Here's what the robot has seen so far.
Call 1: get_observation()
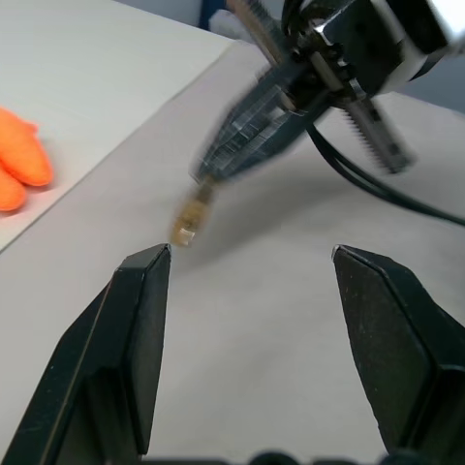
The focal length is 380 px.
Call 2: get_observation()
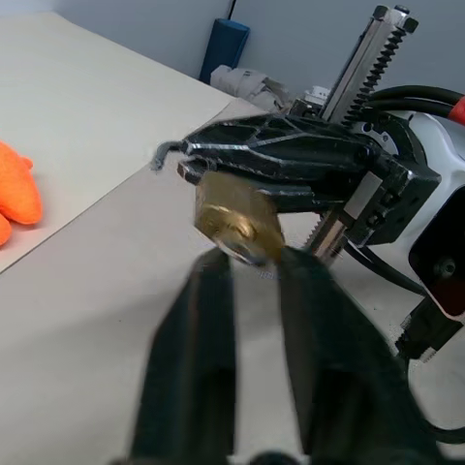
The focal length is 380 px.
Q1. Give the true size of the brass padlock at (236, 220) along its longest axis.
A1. That's around 0.027m.

